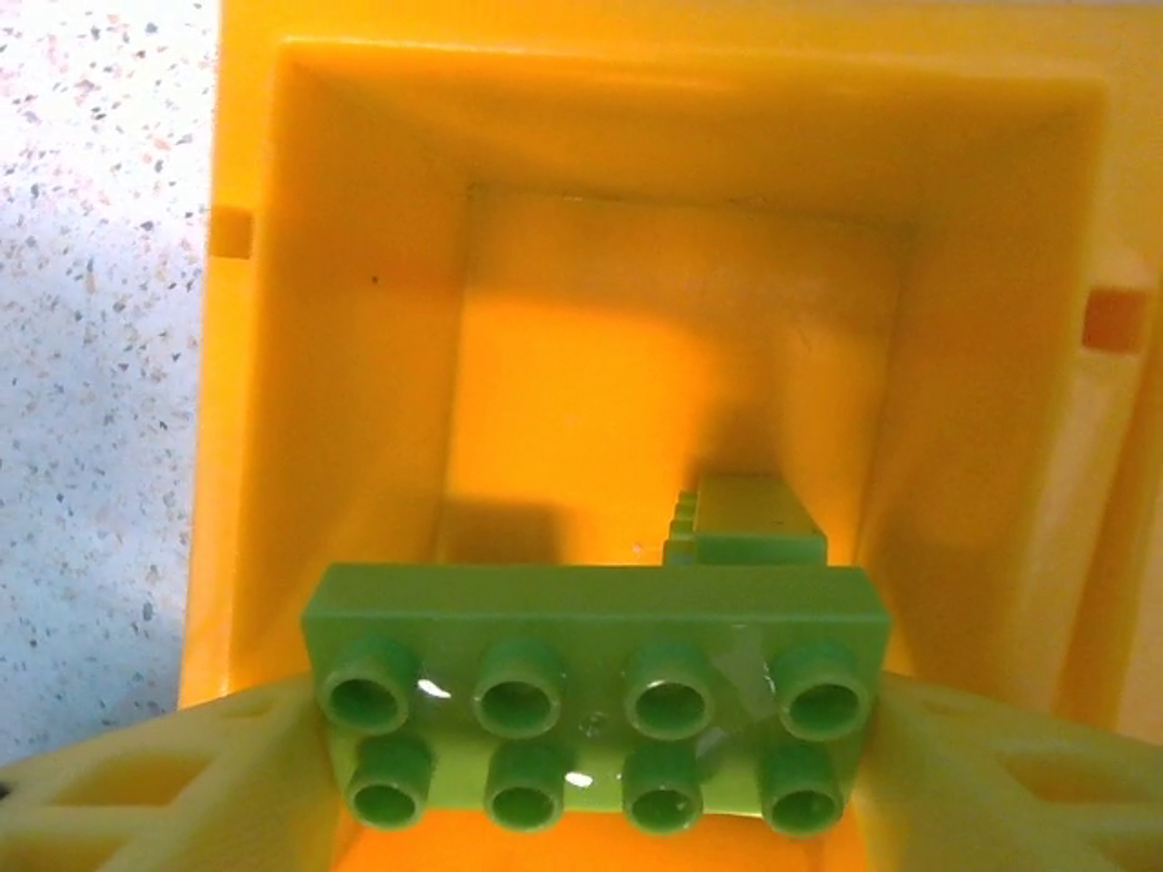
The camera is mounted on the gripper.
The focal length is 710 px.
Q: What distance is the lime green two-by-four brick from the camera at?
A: 8.1 centimetres
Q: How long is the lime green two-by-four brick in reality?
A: 6.0 centimetres
